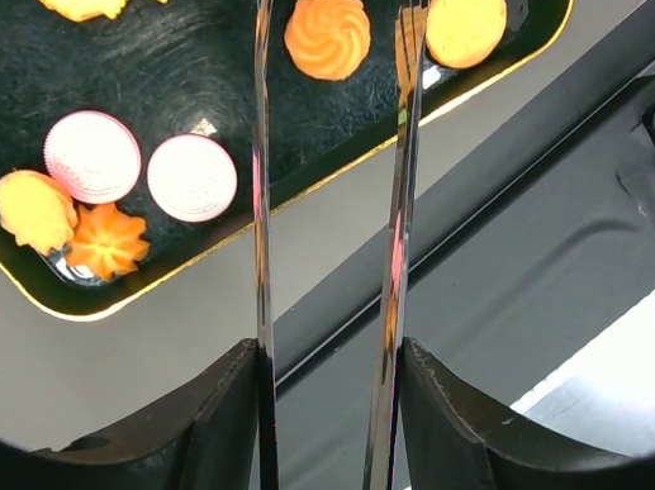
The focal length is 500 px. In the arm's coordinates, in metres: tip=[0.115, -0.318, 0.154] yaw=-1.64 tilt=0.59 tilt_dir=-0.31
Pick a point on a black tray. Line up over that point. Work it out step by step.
Black tray: at (3, 65)
Spot straight below the gripper: (292, 247)
Error right in the image ≈ -0.135 m
Error up in the image ≈ 0.096 m
Image right, in the arm's axes = (cos(yaw), sin(yaw)) = (cos(-1.64), sin(-1.64)) = (-0.069, -0.998)
Image up, in the arm's axes = (-sin(yaw), cos(yaw)) = (0.998, -0.069)
Move = error right × image right + error up × image up = -0.135 × (-0.069, -0.998) + 0.096 × (0.998, -0.069) = (0.105, 0.128) m
Target = tip + move = (0.115, -0.318) + (0.105, 0.128) = (0.220, -0.190) m
Distance to move = √(0.105² + 0.128²) = 0.166 m
Lined up before the move (within 0.02 m)? 0.166 ≥ 0.02, so no
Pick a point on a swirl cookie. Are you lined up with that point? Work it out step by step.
Swirl cookie: at (328, 25)
Spot straight below the gripper: (292, 247)
Error right in the image ≈ 0.018 m
Error up in the image ≈ 0.112 m
Image right, in the arm's axes = (cos(yaw), sin(yaw)) = (cos(-1.64), sin(-1.64)) = (-0.069, -0.998)
Image up, in the arm's axes = (-sin(yaw), cos(yaw)) = (0.998, -0.069)
Move = error right × image right + error up × image up = 0.018 × (-0.069, -0.998) + 0.112 × (0.998, -0.069) = (0.111, -0.026) m
Target = tip + move = (0.115, -0.318) + (0.111, -0.026) = (0.226, -0.344) m
Distance to move = √(0.111² + (-0.026)²) = 0.114 m
Lined up (within 0.02 m)? 0.114 ≥ 0.02, so no
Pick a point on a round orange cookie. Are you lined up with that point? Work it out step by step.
Round orange cookie: at (466, 23)
Spot straight below the gripper: (292, 247)
Error right in the image ≈ 0.088 m
Error up in the image ≈ 0.115 m
Image right, in the arm's axes = (cos(yaw), sin(yaw)) = (cos(-1.64), sin(-1.64)) = (-0.069, -0.998)
Image up, in the arm's axes = (-sin(yaw), cos(yaw)) = (0.998, -0.069)
Move = error right × image right + error up × image up = 0.088 × (-0.069, -0.998) + 0.115 × (0.998, -0.069) = (0.109, -0.096) m
Target = tip + move = (0.115, -0.318) + (0.109, -0.096) = (0.224, -0.414) m
Distance to move = √(0.109² + (-0.096)²) = 0.145 m
Lined up (within 0.02 m)? 0.145 ≥ 0.02, so no
